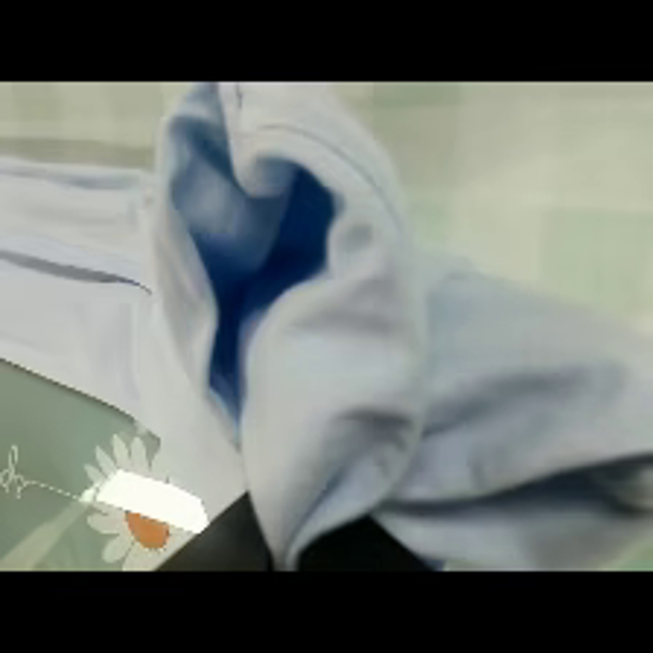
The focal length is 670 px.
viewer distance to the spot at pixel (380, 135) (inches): 11
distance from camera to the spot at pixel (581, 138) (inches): 10
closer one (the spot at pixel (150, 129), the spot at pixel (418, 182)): spot at pixel (418, 182)
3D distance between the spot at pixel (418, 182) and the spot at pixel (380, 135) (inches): 1
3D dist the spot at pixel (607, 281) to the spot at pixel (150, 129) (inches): 9
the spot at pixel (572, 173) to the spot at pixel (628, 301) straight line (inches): 2
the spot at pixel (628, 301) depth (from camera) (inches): 10
